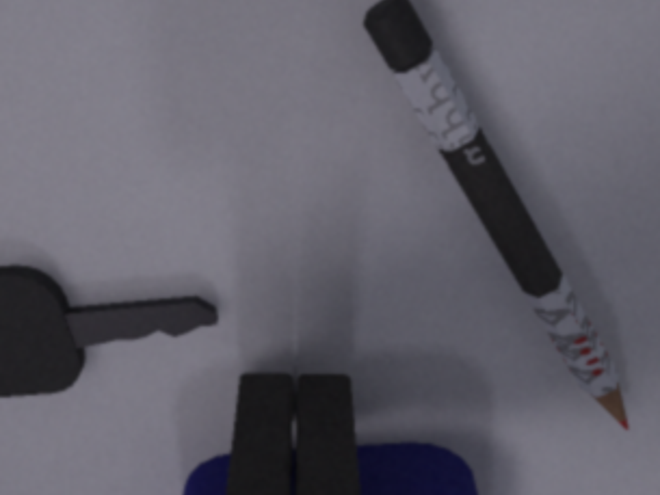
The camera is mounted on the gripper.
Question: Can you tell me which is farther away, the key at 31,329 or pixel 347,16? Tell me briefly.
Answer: The key at 31,329, by depth.

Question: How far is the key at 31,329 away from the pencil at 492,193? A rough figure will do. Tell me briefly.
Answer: It's about 8 cm.

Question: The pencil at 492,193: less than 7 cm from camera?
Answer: no

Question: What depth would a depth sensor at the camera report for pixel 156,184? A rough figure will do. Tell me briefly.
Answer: The depth is 11 cm.

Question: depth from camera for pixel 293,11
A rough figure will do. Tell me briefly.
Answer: 9 cm.

